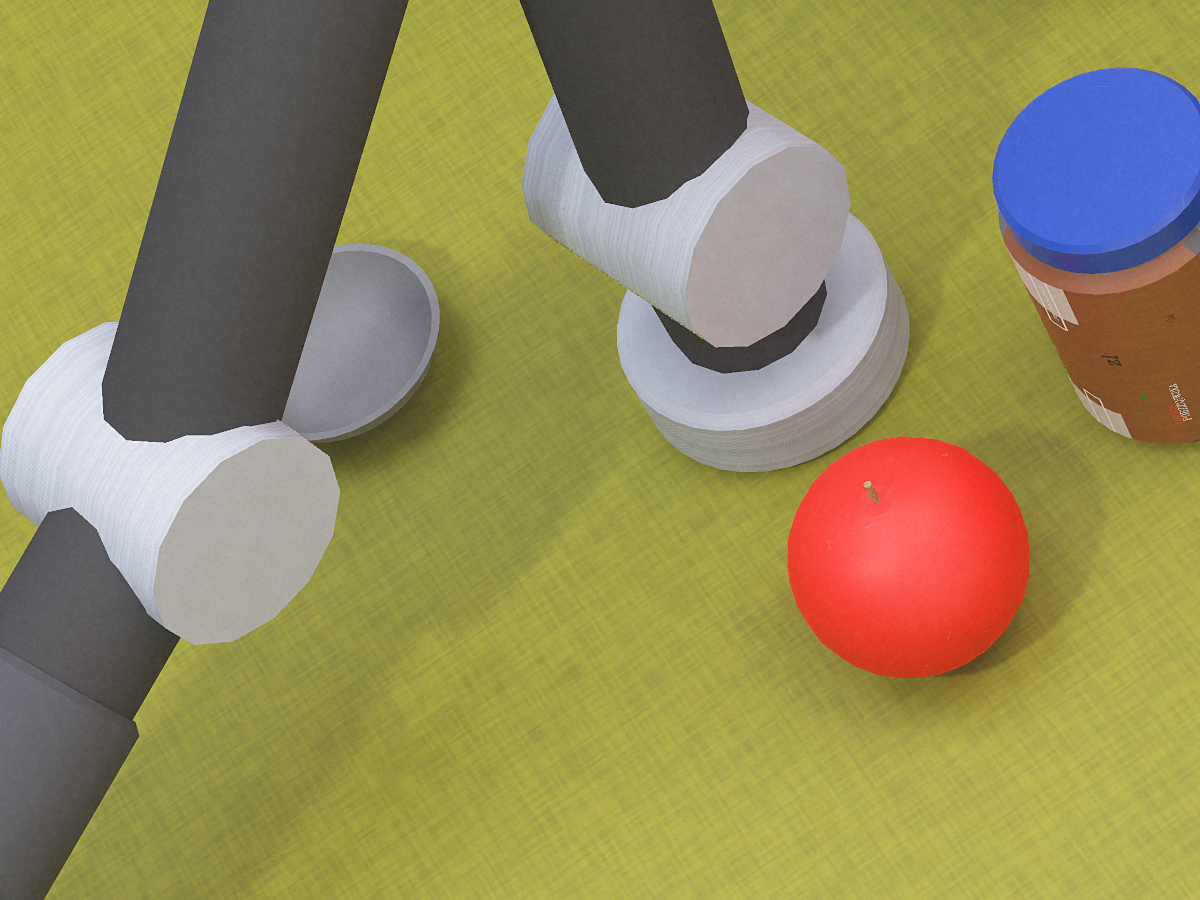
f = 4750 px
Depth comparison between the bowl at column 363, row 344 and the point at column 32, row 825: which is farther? The bowl at column 363, row 344
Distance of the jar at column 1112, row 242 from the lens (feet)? 5 feet
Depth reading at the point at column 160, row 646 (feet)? 5 feet
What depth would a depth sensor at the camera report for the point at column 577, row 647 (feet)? 5 feet
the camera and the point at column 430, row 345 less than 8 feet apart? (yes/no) Yes
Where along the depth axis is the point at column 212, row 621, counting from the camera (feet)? 5 feet
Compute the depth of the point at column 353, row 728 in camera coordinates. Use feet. 5 feet
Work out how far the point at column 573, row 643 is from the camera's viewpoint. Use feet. 5 feet
